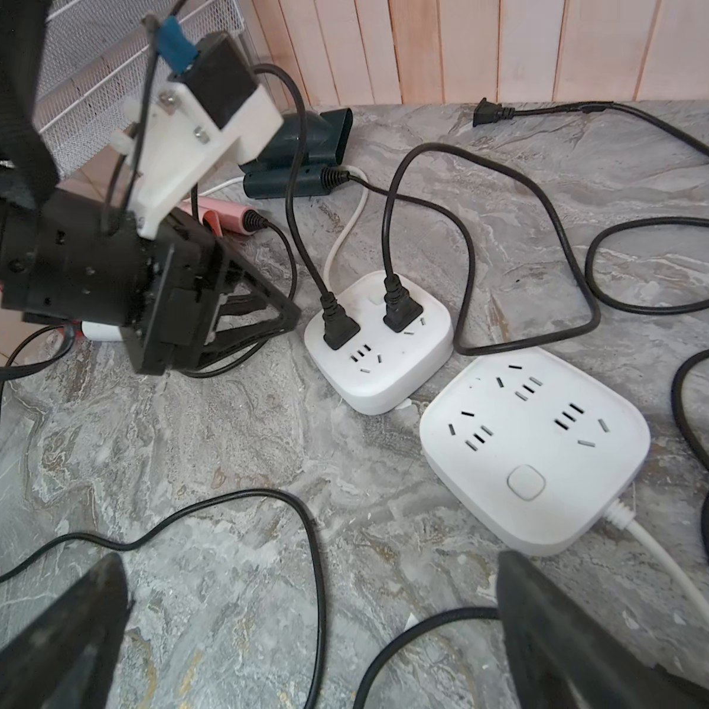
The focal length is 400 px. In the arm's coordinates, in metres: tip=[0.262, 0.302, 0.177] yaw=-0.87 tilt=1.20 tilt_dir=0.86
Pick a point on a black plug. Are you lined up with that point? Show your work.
Black plug: pixel (402, 308)
Spot straight below the gripper: (428, 650)
Error right in the image ≈ 0.022 m, ignoring height (the point only appears left of the landing spot because of the viewpoint)
Error up in the image ≈ 0.186 m
Image right, in the arm's axes = (cos(yaw), sin(yaw)) = (cos(-0.87), sin(-0.87)) = (0.645, -0.764)
Image up, in the arm's axes = (-sin(yaw), cos(yaw)) = (0.764, 0.645)
Move = error right × image right + error up × image up = 0.022 × (0.645, -0.764) + 0.186 × (0.764, 0.645) = (0.156, 0.103) m
New position = tip + move = (0.262, 0.302) + (0.156, 0.103) = (0.418, 0.405) m
Distance to move = √(0.156² + 0.103²) = 0.187 m
Lined up (within 0.02 m)? 0.187 ≥ 0.02, so no
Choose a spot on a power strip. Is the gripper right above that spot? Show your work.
Power strip: pixel (379, 367)
Spot straight below the gripper: (428, 650)
Error right in the image ≈ -0.003 m
Error up in the image ≈ 0.153 m
Image right, in the arm's axes = (cos(yaw), sin(yaw)) = (cos(-0.87), sin(-0.87)) = (0.645, -0.764)
Image up, in the arm's axes = (-sin(yaw), cos(yaw)) = (0.764, 0.645)
Move = error right × image right + error up × image up = -0.003 × (0.645, -0.764) + 0.153 × (0.764, 0.645) = (0.115, 0.101) m
New position = tip + move = (0.262, 0.302) + (0.115, 0.101) = (0.377, 0.403) m
Distance to move = √(0.115² + 0.101²) = 0.153 m
Lined up (within 0.02 m)? 0.153 ≥ 0.02, so no
